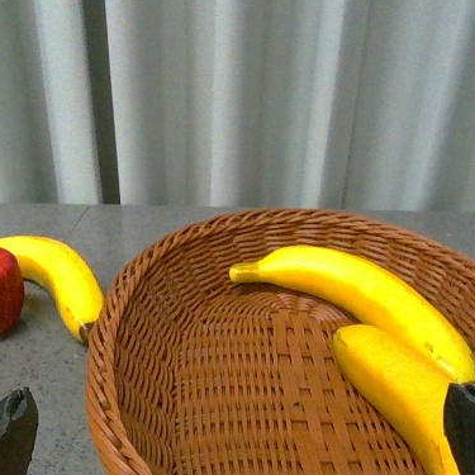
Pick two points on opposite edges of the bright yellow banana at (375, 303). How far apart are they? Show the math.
Physical span ≈ 15.4 cm
Opposite edges: (268, 256), (466, 343)
Span in the image = √((466 - 268)² + (343 - 256)²) = 216 px
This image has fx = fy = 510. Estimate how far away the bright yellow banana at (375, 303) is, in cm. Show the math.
Distance from the camera = focal length × physical span / span in the image = 510 × 15.4 / 216 = 36.4 cm
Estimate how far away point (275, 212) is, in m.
0.428
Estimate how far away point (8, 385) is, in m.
0.339
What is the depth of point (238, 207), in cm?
65.3
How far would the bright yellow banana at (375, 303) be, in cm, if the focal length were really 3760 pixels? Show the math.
Distance from the camera = focal length × physical span / span in the image = 3760 × 15.4 / 216 = 268.1 cm
